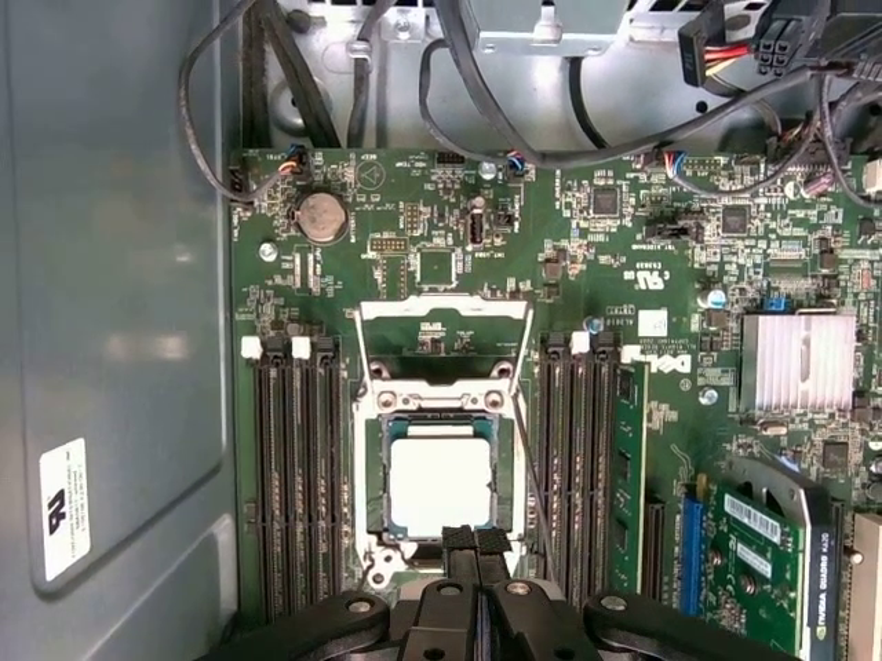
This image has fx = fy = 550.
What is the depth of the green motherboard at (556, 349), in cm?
24.6
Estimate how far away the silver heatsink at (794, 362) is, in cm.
23.5
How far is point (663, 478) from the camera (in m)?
0.25
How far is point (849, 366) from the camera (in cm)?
23.4
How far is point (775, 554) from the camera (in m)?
0.19
